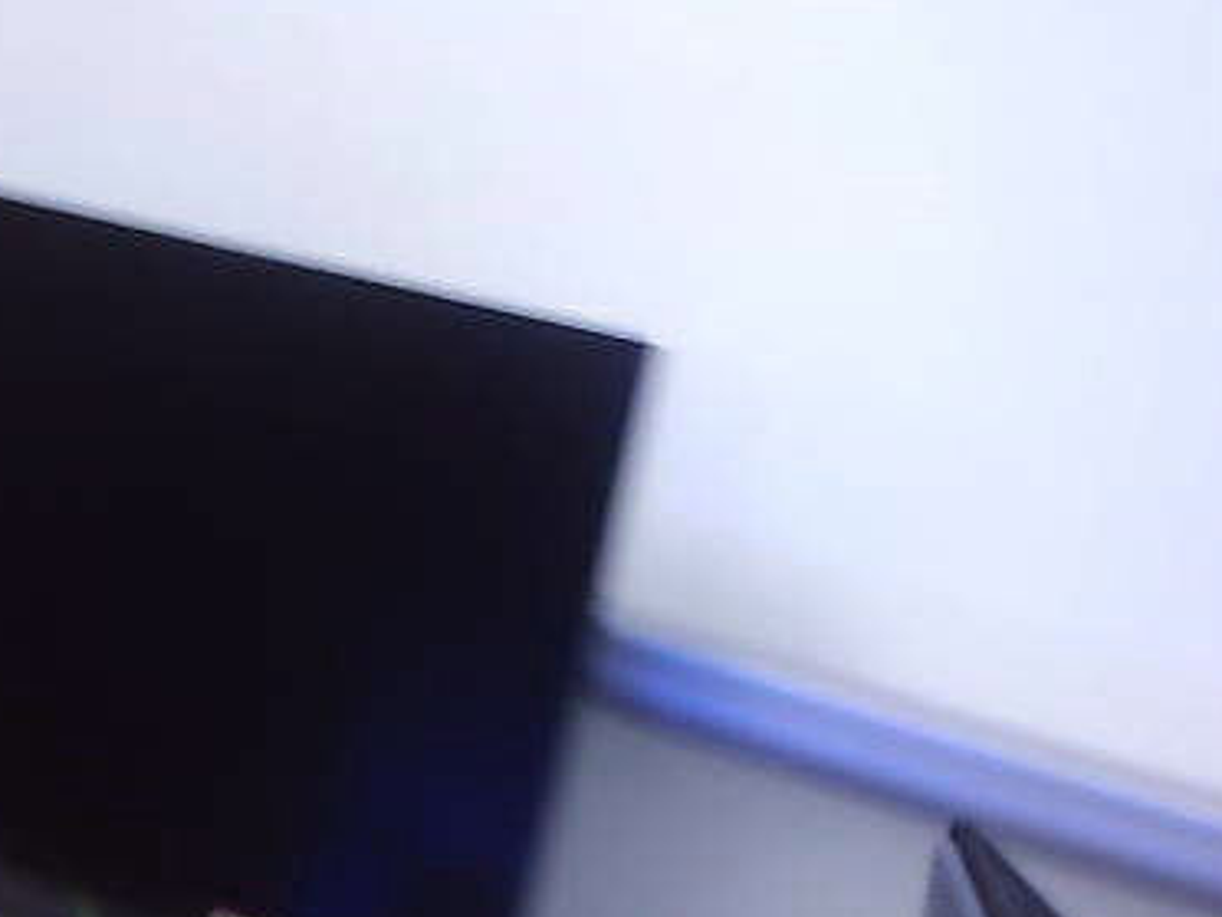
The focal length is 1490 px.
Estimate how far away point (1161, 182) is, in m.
0.677
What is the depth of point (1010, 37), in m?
0.693
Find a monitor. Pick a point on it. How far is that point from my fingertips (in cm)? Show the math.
Where the fingertips would meet: at (408, 827), depth ≈ 9.6 cm
Monitor: at (106, 550), depth ≈ 70.8 cm
Ahead = object depth - fingertip depth = 70.8 - 9.6 = 61.2 cm
Right of the fingertips ≈ -20.0 cm
Down from the fingertips ≈ 10.7 cm
Total distance = √(ahead² + right² + down²) = √(61.2² + (-20.0)² + 10.7²) = 65.3 cm
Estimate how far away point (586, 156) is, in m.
0.754
